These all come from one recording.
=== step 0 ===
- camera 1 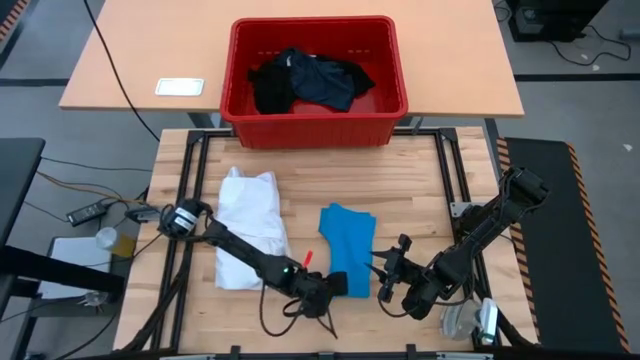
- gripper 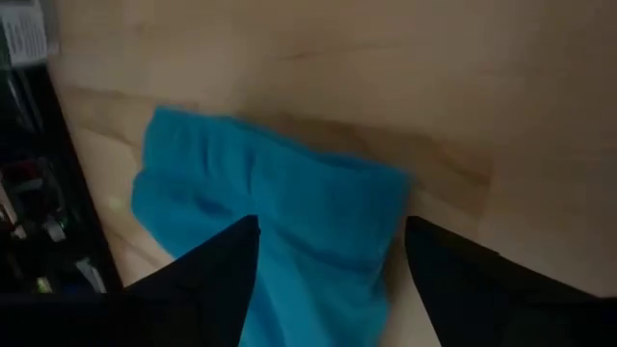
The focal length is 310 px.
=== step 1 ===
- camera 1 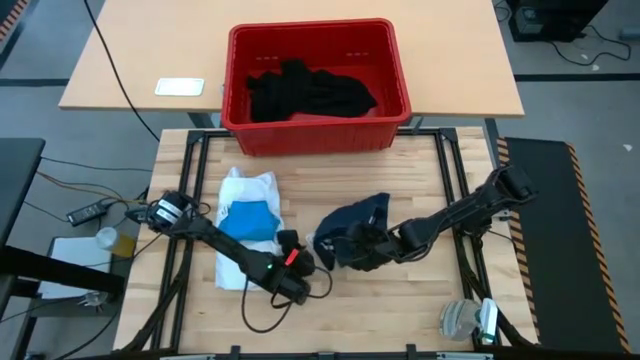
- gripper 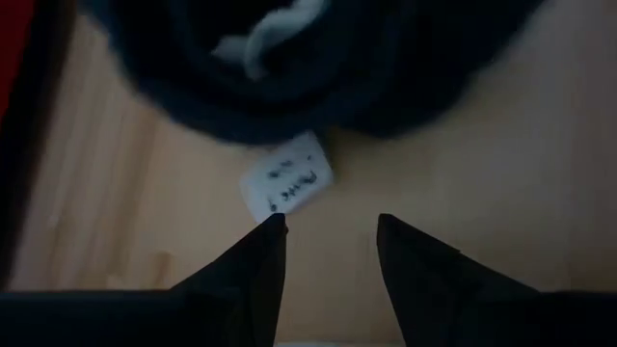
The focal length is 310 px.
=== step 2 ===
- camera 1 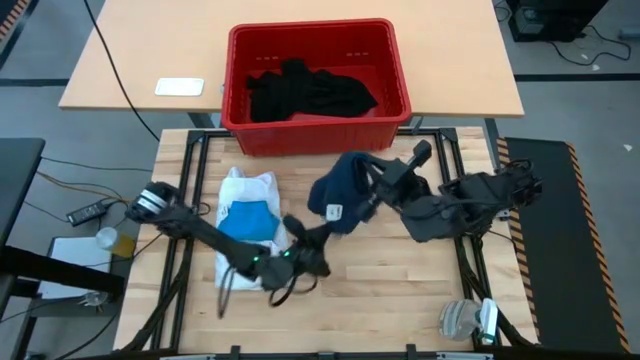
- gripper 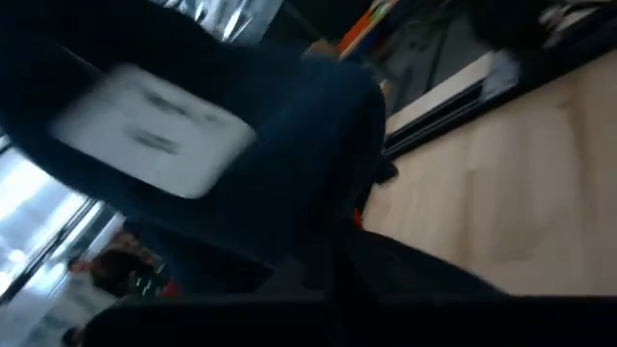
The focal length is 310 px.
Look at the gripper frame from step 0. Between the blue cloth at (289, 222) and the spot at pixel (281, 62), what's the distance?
0.070 m

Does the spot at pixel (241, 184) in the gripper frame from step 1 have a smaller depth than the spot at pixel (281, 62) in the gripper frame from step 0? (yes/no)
no

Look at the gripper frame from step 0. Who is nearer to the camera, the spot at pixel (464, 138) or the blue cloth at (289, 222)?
the spot at pixel (464, 138)

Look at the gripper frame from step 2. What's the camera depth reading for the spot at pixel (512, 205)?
0.370 m

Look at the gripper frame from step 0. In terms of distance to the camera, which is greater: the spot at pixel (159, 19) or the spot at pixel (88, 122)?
the spot at pixel (88, 122)

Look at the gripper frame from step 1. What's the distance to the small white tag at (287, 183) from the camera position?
0.162 m

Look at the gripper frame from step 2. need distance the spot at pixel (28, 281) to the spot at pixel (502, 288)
4.181 m

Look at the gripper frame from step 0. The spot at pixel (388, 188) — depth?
0.117 m

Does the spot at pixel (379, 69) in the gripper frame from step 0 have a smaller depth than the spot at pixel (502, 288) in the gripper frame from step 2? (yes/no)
yes

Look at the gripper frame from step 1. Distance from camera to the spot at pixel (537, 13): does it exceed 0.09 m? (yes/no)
yes

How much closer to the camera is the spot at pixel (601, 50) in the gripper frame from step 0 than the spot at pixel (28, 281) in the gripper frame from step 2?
2.998 m

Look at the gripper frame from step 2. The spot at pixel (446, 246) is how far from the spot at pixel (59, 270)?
4.072 m

